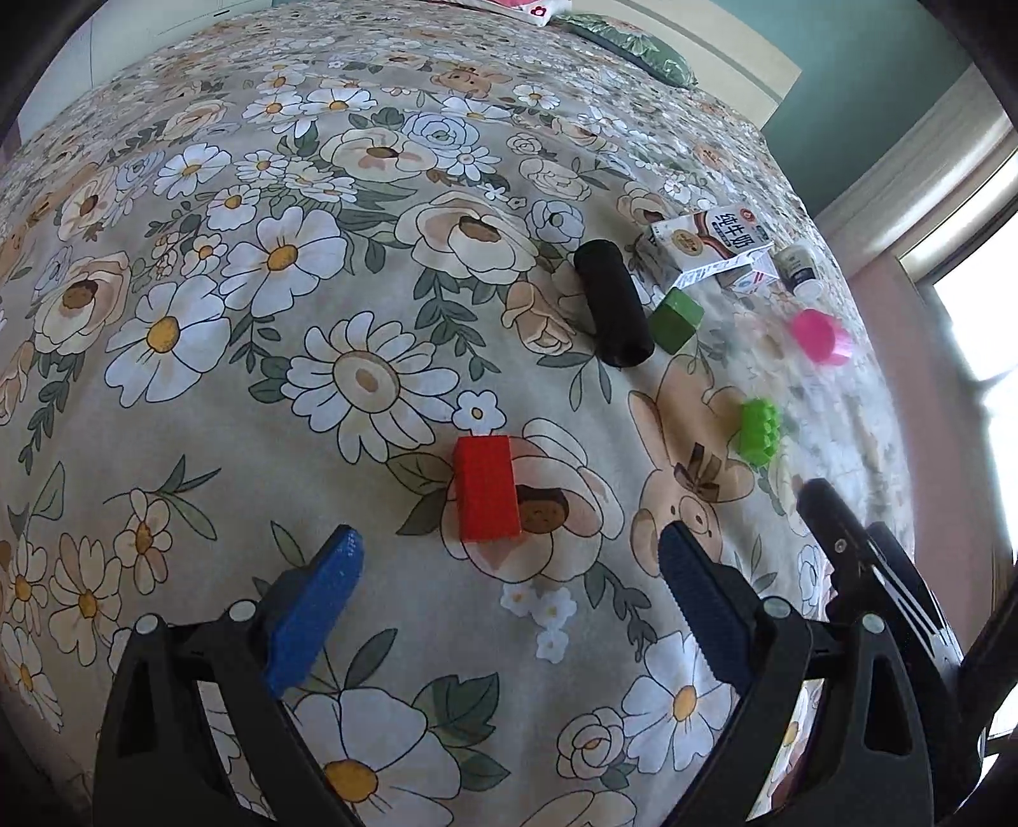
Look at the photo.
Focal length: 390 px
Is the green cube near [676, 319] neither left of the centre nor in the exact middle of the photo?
yes
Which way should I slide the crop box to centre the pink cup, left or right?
right
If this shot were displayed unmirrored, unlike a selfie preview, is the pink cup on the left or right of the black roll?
right
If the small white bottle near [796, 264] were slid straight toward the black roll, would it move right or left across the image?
left
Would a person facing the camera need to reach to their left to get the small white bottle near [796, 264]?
yes
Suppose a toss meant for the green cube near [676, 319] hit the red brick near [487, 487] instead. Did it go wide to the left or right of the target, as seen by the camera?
left
